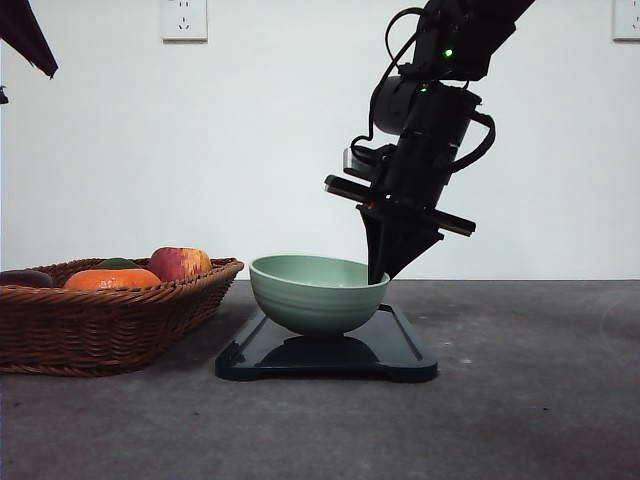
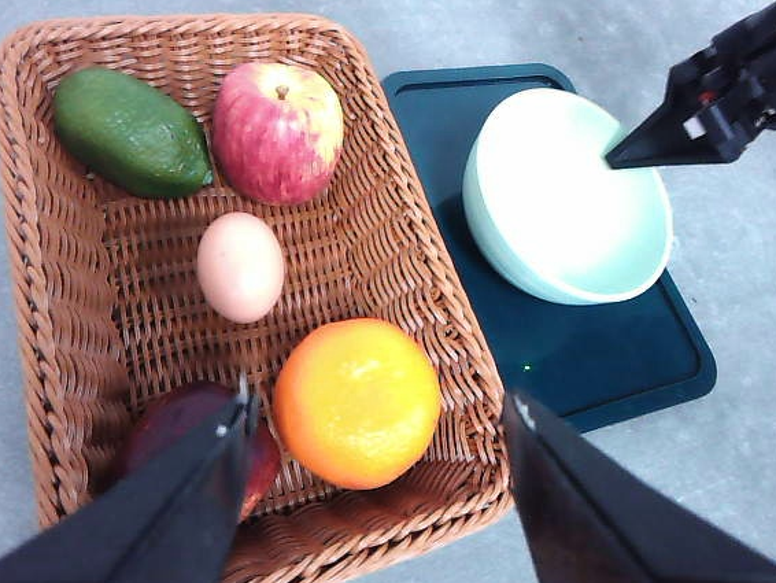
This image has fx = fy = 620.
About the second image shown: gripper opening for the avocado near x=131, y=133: 5.5 cm
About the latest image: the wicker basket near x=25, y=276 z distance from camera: 26.4 cm
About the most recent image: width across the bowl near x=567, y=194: 14.0 cm
